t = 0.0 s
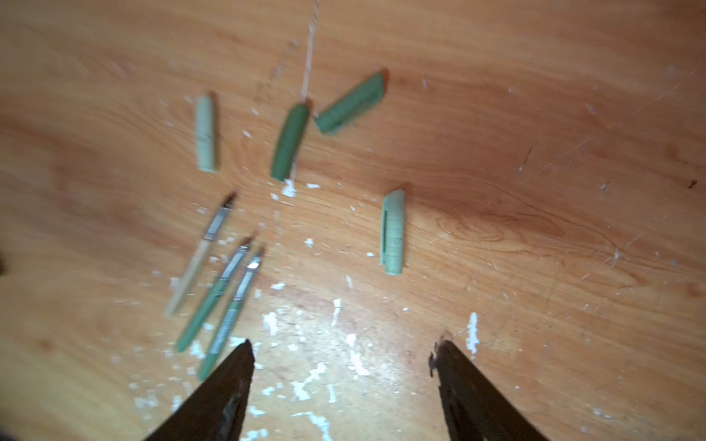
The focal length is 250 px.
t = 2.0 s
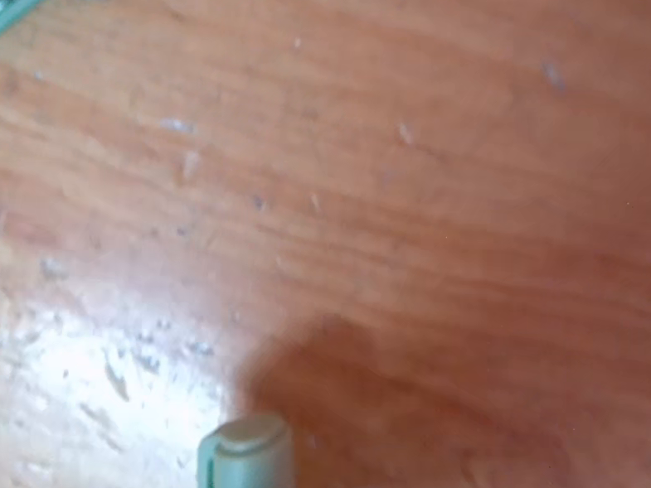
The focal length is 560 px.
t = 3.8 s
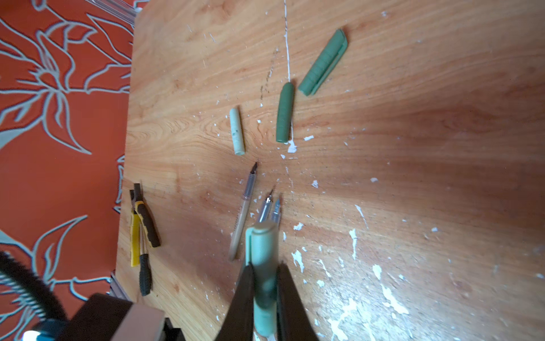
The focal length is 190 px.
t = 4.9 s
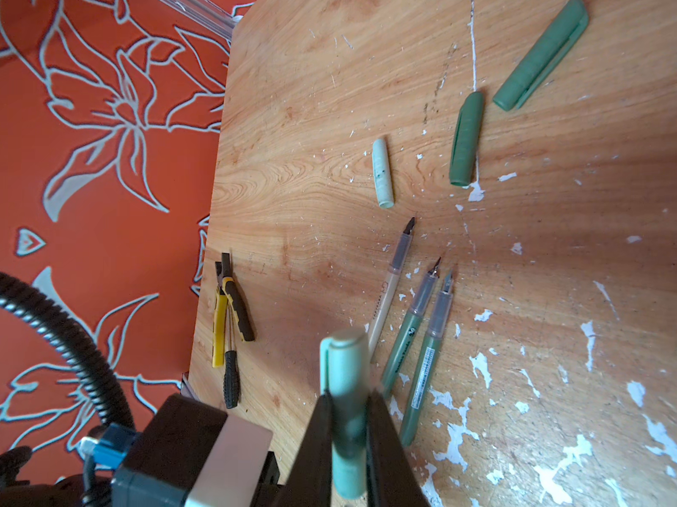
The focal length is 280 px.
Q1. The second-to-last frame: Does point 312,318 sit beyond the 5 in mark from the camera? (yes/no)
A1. yes

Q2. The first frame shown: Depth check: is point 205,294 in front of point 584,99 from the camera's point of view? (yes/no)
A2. no

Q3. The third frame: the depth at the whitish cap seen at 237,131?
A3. It's about 10 in away.

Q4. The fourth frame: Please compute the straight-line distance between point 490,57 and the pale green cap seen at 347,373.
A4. 9 in or so.

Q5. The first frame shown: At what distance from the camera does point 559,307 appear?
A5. Somewhere near 7 in.

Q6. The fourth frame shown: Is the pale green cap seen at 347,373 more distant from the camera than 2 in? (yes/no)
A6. yes

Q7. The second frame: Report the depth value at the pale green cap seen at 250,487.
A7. Approximately 3 in.

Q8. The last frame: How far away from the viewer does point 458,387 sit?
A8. About 7 in from the camera.

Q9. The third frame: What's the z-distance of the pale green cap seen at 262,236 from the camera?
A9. Somewhere near 3 in.

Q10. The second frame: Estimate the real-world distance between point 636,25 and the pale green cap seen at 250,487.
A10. Estimated: 3 in.

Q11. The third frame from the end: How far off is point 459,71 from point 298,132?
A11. About 1 in, straight-line.

